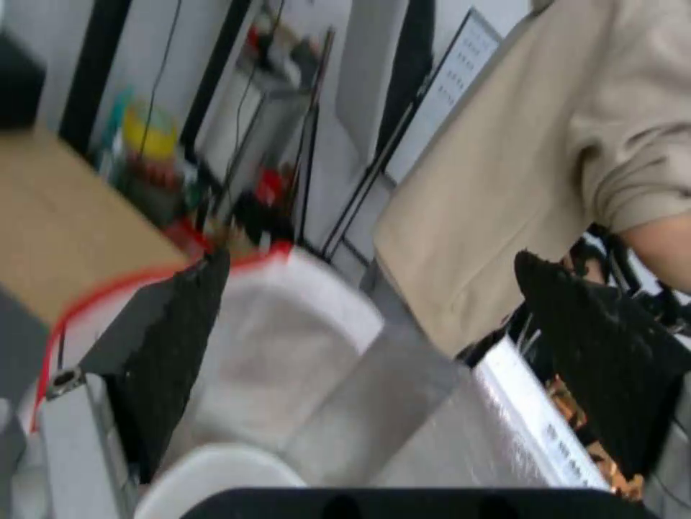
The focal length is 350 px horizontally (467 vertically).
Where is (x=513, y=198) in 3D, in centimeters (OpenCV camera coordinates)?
(31.8, -8.4, 66.2)

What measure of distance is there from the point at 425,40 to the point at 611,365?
147.3cm

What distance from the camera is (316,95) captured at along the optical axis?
2.333m

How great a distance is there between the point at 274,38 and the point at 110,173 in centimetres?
120.0

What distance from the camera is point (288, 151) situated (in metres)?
2.553

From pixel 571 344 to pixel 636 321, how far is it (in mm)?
17

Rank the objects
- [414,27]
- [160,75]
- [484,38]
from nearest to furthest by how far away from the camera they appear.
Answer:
1. [160,75]
2. [414,27]
3. [484,38]

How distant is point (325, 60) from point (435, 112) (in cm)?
78.9

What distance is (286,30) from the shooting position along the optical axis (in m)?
2.159

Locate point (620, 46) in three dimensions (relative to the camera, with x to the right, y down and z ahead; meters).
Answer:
(0.426, -0.246, 0.540)

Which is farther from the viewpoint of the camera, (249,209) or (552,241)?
(249,209)

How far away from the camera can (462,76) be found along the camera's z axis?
6.855 ft

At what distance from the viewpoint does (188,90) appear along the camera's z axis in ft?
3.905

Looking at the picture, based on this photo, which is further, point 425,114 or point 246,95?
point 425,114

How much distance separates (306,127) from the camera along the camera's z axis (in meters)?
2.389

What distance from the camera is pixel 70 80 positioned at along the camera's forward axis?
763 mm

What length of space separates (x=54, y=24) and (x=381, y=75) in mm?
993

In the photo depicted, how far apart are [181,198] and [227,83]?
2.320ft

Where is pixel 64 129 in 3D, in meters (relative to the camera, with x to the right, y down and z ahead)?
(-0.605, -0.206, 0.745)

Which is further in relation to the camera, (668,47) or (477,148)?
(477,148)

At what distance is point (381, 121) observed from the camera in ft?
4.635

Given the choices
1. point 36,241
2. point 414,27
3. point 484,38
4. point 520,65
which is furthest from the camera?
point 484,38

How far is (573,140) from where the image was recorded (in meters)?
0.588
